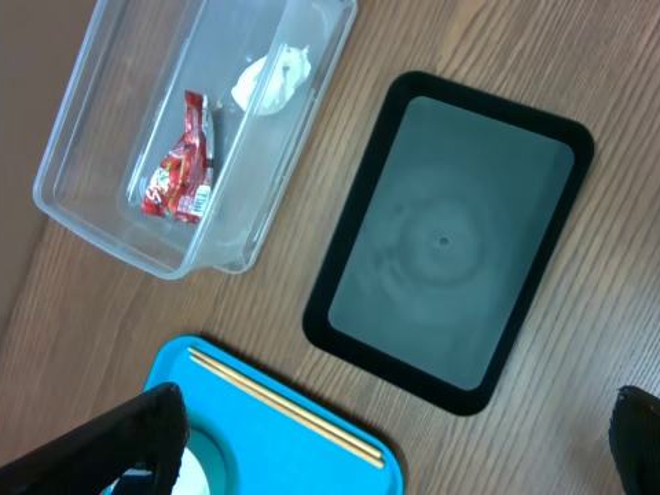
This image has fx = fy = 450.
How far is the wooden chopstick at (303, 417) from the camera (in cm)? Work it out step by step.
True size ≈ 23.8 cm
Opposite edges: (191, 354), (382, 461)
Size in the image = √((382 − 191)² + (461 − 354)²) = 219 px
Distance from the camera = focal length × true size / size in the image = 450 × 23.8 / 219 = 48.9 cm
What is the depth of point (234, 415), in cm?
48.4
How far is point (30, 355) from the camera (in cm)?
55.4
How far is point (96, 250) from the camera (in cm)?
52.8
